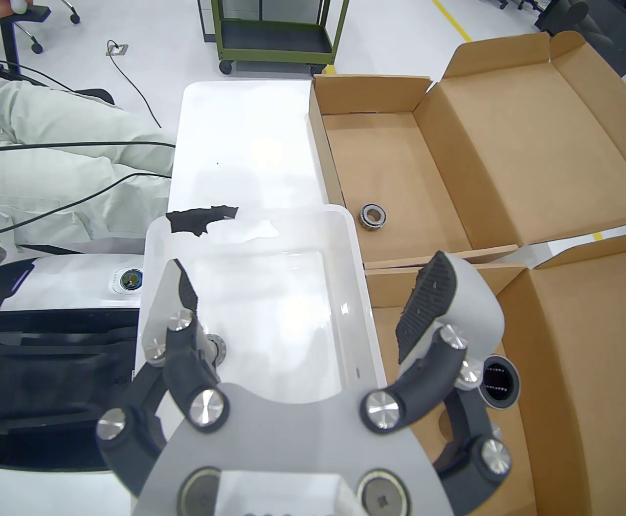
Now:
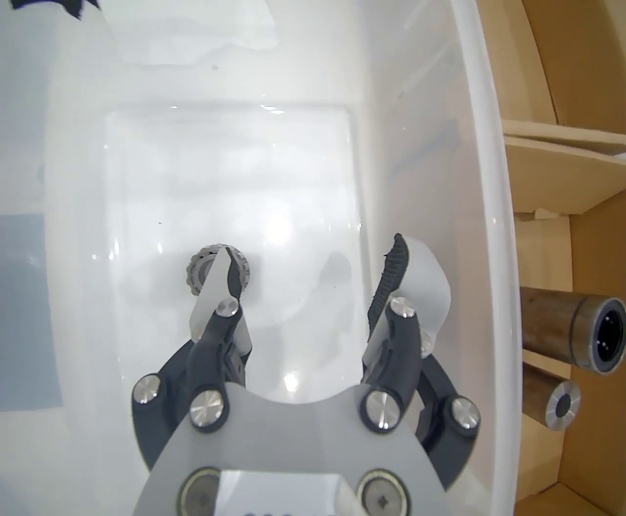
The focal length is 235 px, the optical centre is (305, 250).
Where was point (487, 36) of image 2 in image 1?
[403, 193]
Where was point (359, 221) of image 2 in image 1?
[330, 311]
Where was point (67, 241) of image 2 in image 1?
hidden
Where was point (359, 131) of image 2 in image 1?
[327, 261]
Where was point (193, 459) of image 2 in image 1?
on the gripper
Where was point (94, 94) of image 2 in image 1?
[188, 252]
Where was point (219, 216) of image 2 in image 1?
[250, 314]
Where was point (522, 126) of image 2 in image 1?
[400, 260]
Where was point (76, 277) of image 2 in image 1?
hidden
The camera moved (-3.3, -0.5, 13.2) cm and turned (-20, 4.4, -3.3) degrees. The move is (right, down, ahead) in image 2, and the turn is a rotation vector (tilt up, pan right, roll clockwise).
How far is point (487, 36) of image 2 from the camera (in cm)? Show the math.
Match in image 1: (403, 193)
Lens distortion: too large to triangulate
Depth by eye ≈ 19.2 cm
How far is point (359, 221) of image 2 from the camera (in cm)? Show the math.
Match in image 1: (330, 311)
Lens distortion: small
Without the rotation = (330, 311) rotated by (20, -4.4, 3.3) degrees = (310, 228)
Parallax in x = 310 − 359 = -49 px
Pixels from centre = 310 − 305 = 5 px
Depth = (focal length × move right − pixels from centre × move ahead) ÷ parallax = (235 × (-3.3) − 5 × 13.2) ÷ (-49) = (-775.5 − 66) ÷ (-49) = -841.5 ÷ (-49) = 17.2 cm
